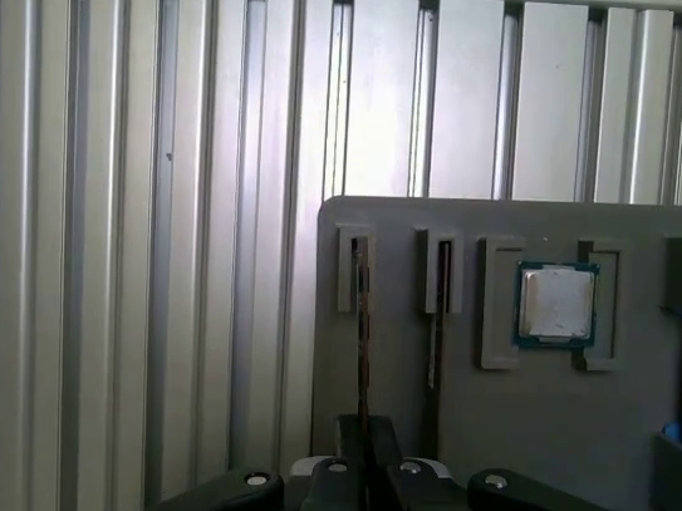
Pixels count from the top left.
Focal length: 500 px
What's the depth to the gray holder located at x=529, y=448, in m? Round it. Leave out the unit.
0.23
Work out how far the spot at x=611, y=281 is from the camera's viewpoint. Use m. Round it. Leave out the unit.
0.22
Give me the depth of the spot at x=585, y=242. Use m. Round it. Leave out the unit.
0.22
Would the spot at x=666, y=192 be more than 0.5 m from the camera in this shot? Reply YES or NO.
NO
